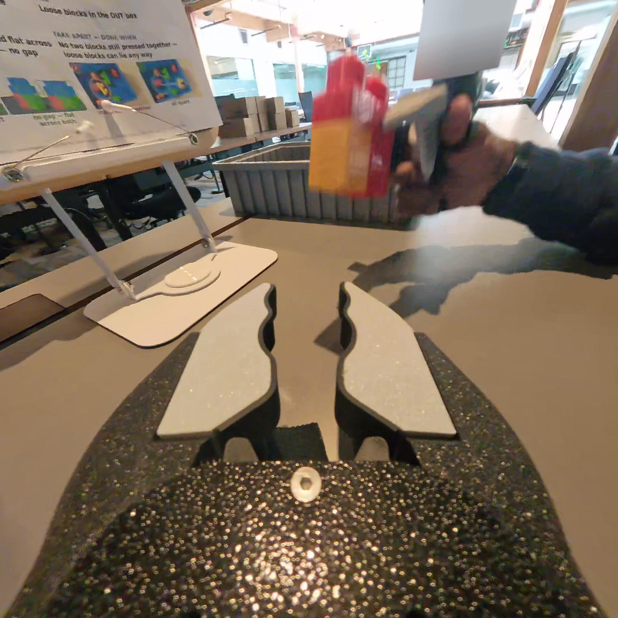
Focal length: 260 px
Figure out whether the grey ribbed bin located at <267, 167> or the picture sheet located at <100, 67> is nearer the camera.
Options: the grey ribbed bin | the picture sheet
the picture sheet

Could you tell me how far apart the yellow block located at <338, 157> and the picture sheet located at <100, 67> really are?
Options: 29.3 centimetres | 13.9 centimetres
29.3 centimetres

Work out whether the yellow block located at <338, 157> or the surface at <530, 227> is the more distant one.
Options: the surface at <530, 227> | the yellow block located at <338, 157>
the surface at <530, 227>

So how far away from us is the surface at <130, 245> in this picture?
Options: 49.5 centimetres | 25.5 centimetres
49.5 centimetres

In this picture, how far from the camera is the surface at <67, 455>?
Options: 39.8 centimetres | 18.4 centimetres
18.4 centimetres

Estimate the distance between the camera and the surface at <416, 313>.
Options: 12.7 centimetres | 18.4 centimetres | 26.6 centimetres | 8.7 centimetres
26.6 centimetres

